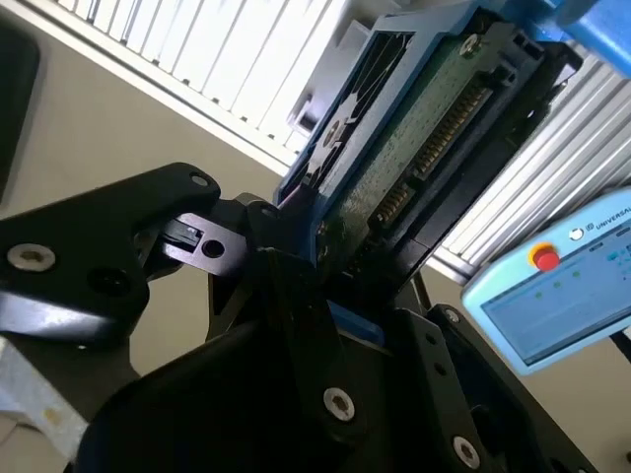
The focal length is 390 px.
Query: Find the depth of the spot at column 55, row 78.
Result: 1266 millimetres
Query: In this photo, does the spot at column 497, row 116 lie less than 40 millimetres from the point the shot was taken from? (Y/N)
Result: N
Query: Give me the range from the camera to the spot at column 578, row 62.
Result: 87 millimetres
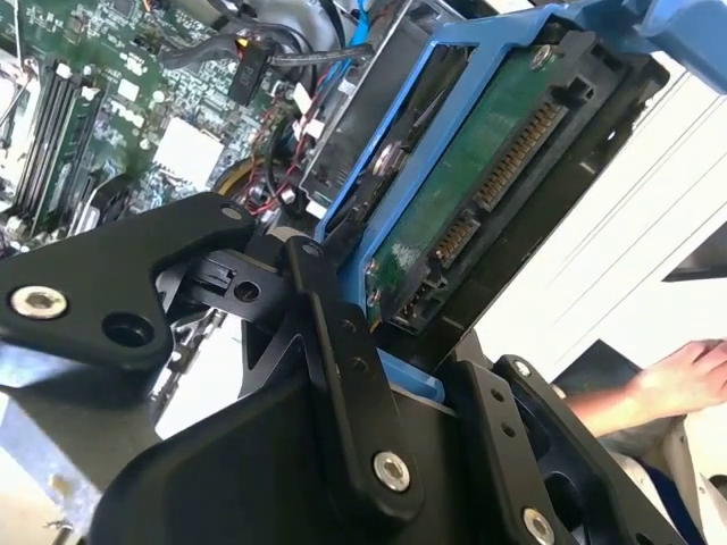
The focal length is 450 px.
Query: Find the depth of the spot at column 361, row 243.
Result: 139 millimetres
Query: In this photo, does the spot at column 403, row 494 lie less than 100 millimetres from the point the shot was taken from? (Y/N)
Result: Y
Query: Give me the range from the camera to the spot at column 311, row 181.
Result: 276 millimetres
